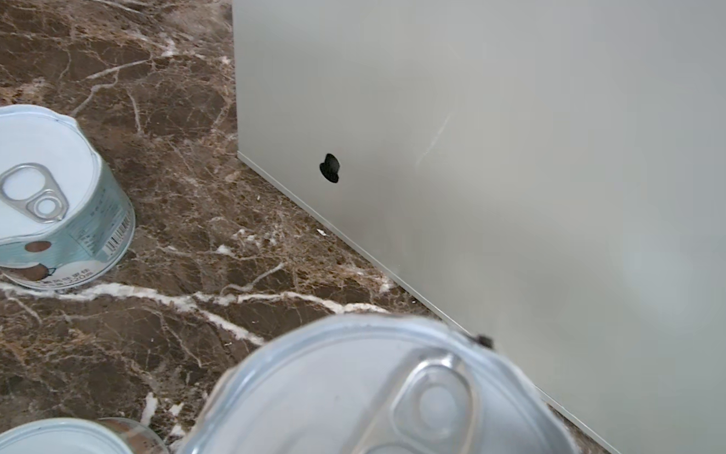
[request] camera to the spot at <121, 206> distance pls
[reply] 22.4 cm
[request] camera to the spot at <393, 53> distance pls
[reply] 14.6 cm
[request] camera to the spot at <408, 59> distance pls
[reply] 14.4 cm
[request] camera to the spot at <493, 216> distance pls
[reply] 17.5 cm
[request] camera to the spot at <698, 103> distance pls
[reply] 10.1 cm
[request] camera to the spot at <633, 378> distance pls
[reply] 19.6 cm
